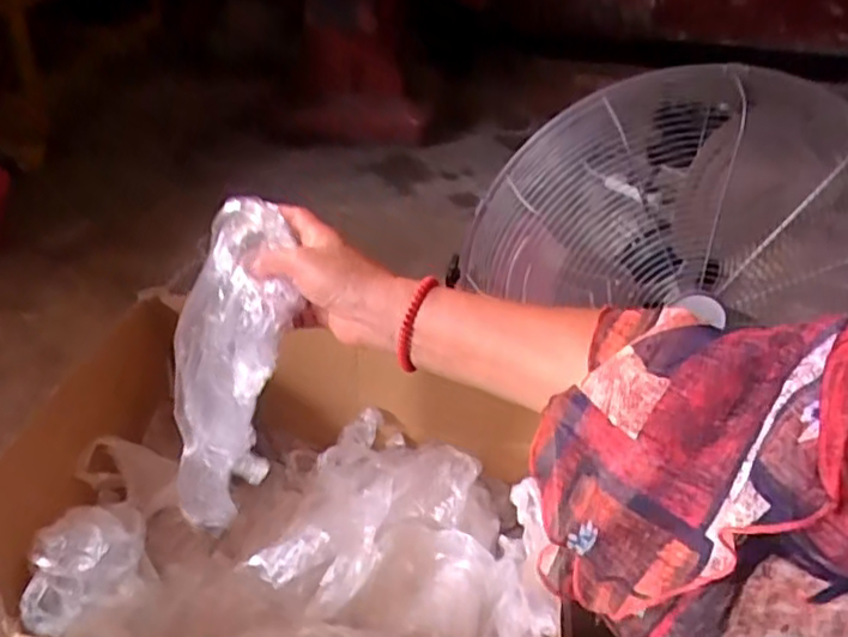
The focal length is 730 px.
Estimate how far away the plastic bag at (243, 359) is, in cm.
57.9
